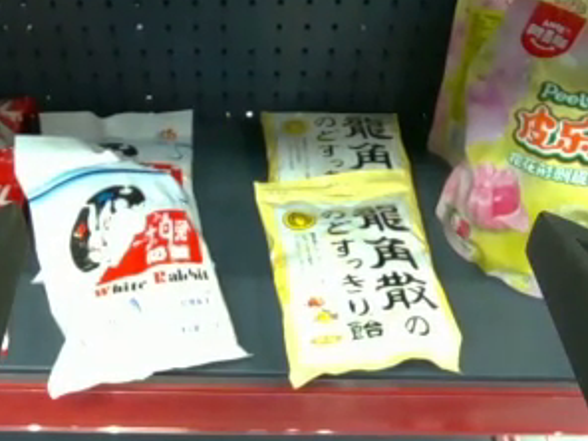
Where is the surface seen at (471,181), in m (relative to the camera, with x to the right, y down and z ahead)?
(0.129, -0.027, 0.491)

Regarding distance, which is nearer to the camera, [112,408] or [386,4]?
[112,408]

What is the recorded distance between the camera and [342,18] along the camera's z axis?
0.541 meters

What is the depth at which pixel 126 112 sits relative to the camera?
1.935 ft

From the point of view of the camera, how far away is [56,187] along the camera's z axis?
443mm

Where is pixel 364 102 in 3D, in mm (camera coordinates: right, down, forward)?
(62, -106, 603)

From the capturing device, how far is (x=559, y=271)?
4.83 inches

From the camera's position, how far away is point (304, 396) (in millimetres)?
424

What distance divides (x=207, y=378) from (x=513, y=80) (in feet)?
0.918

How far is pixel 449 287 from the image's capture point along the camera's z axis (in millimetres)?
500

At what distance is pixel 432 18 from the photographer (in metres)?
0.548

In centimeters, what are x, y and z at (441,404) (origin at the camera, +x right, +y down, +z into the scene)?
(10.0, 12.5, 44.5)

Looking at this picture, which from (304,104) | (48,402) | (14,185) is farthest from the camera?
(304,104)

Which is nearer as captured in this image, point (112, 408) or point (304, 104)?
point (112, 408)

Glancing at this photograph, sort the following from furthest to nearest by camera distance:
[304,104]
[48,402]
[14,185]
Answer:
[304,104] > [14,185] > [48,402]

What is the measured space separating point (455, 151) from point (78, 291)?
1.105 feet

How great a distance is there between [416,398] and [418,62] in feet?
0.950

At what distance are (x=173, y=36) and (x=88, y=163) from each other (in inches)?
5.86

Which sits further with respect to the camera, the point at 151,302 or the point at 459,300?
the point at 459,300

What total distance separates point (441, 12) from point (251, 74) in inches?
6.41

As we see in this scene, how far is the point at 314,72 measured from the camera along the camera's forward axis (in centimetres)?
57.7

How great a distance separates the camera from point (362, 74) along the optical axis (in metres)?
0.582

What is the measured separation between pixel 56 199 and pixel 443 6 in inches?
13.32
